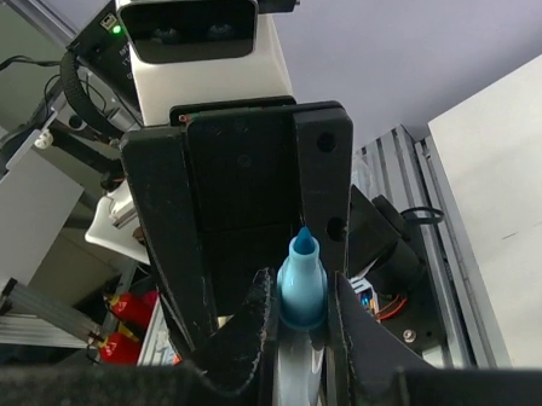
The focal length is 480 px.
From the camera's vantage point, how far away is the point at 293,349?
128 mm

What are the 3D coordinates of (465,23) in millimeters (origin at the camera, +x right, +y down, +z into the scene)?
(278, -257, 661)

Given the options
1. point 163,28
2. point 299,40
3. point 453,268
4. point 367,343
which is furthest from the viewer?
point 299,40

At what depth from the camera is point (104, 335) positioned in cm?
224.3

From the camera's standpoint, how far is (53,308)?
2191 mm

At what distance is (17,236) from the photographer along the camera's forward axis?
2170mm

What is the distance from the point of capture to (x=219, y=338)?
0.090m

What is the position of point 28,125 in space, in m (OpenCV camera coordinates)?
(-0.353, -0.114, 0.725)

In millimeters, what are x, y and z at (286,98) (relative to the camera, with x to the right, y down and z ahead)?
(6, -40, 182)

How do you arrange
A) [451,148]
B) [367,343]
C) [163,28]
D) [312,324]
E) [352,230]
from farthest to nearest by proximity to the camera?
[451,148] → [352,230] → [163,28] → [312,324] → [367,343]

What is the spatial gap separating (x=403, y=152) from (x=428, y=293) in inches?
10.86

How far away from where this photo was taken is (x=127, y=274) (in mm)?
2627

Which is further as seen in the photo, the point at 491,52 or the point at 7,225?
the point at 7,225

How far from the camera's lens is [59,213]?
2.409 metres

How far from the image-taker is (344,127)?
170 millimetres

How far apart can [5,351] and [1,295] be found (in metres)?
0.507

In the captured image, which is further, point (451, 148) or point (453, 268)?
point (451, 148)

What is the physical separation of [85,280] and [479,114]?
8.012ft

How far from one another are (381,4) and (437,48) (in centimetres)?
10.9

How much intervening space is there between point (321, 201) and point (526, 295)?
357 mm

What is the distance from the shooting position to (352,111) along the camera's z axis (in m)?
0.767

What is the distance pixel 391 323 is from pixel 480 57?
1.419ft

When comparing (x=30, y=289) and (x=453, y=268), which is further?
(x=30, y=289)
